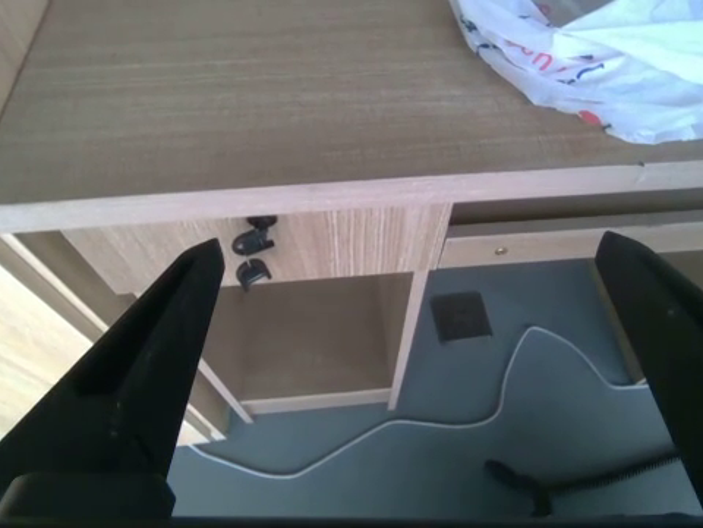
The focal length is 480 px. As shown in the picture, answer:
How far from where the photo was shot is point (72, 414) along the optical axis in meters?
0.076

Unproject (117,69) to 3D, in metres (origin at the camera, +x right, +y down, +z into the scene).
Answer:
(-0.177, -0.147, 0.370)

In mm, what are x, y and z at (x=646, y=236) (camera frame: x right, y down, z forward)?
(280, -25, 451)

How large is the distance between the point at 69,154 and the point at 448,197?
25.6cm

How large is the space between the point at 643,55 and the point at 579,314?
82.3 centimetres

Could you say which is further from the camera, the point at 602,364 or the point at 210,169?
the point at 602,364

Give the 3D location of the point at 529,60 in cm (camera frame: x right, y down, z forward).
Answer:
(12.1, -13.8, 32.8)

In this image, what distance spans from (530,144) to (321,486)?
2.326ft

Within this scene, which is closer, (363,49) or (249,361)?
(363,49)

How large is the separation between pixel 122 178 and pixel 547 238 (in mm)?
346

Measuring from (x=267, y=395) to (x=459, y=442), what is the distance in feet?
1.203

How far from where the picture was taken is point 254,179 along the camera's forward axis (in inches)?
12.39

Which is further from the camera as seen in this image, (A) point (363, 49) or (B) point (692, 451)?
(A) point (363, 49)

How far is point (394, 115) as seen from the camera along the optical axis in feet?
1.142

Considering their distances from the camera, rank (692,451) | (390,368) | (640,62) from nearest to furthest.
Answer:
(692,451) < (640,62) < (390,368)

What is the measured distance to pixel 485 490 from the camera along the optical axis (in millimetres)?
843

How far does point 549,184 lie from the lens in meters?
0.334

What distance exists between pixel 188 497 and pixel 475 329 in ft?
2.046

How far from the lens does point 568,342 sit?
0.993m

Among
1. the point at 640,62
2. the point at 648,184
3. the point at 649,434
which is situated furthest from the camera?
the point at 649,434

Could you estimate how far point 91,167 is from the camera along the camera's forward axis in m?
0.319

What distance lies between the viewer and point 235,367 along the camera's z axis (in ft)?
2.552

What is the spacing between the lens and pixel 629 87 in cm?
31.2
